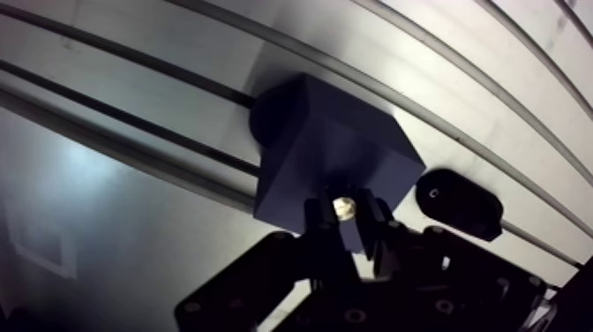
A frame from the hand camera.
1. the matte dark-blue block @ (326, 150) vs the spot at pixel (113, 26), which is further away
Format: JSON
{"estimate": "spot at pixel (113, 26)"}
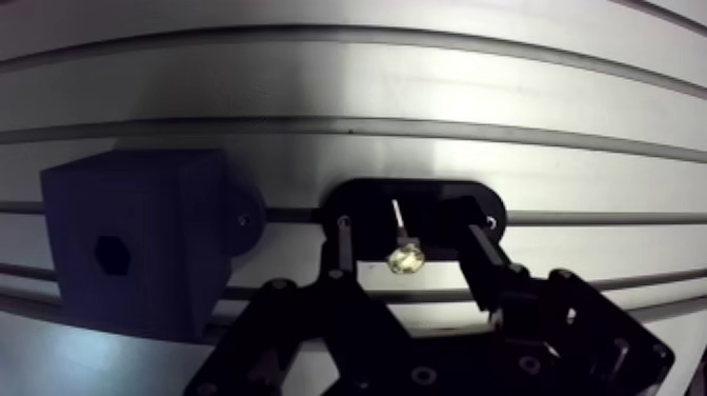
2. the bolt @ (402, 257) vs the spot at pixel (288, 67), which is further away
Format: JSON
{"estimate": "spot at pixel (288, 67)"}
